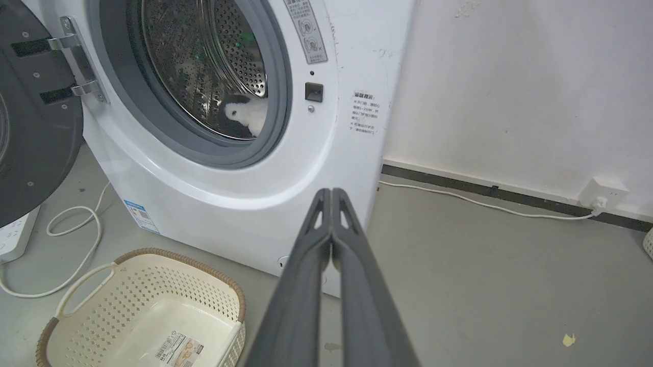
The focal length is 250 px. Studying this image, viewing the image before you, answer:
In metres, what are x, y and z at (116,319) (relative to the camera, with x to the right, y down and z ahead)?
(-0.429, 0.243, 0.499)

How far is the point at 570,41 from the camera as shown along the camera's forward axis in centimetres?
55.5

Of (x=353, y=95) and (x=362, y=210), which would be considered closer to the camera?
(x=353, y=95)

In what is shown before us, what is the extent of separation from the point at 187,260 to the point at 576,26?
977mm

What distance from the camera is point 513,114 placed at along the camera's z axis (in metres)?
0.69

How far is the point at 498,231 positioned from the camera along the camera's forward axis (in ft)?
2.54

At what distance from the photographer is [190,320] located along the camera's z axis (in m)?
0.55

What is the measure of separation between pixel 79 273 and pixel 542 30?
128.2 cm

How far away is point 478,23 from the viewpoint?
589 millimetres

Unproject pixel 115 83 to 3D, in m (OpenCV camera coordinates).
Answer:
(-0.364, -0.202, 0.422)

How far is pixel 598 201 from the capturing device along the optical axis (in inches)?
30.50

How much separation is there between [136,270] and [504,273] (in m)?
0.90

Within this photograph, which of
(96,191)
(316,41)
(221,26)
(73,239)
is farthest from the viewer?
(96,191)

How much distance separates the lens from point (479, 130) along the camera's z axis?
0.74 m

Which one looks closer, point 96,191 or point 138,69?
point 138,69

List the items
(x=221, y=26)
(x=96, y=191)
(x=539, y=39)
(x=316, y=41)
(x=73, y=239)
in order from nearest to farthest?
1. (x=316, y=41)
2. (x=221, y=26)
3. (x=539, y=39)
4. (x=73, y=239)
5. (x=96, y=191)

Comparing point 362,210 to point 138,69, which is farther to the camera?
point 138,69

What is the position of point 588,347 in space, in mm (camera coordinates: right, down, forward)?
(604, 340, 549)

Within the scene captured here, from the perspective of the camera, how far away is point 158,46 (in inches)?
17.34

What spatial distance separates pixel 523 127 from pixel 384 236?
49.7 cm

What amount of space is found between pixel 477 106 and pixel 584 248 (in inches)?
21.60

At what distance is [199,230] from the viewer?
1.914ft

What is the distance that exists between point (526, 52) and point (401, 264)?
23.95 inches
